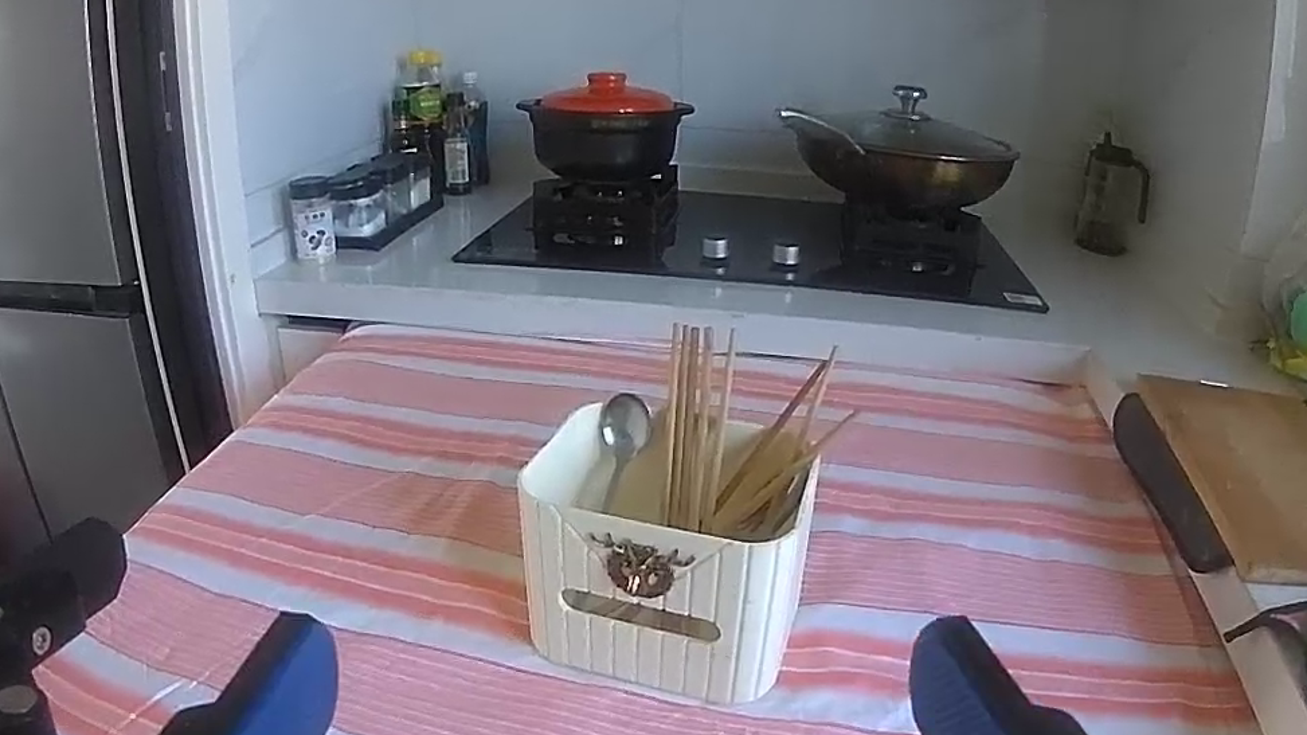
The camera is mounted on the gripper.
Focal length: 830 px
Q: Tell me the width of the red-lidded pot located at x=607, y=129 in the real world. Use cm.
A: ~20.2 centimeters
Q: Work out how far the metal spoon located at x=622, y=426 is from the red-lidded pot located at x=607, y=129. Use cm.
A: ~64.5 centimeters
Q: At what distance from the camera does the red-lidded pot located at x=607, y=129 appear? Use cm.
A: ~107.3 centimeters
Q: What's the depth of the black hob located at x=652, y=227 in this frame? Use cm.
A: ~112.6 centimeters
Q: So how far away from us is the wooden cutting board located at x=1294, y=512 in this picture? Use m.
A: ~0.487 meters
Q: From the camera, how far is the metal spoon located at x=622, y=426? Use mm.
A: ~546 millimeters
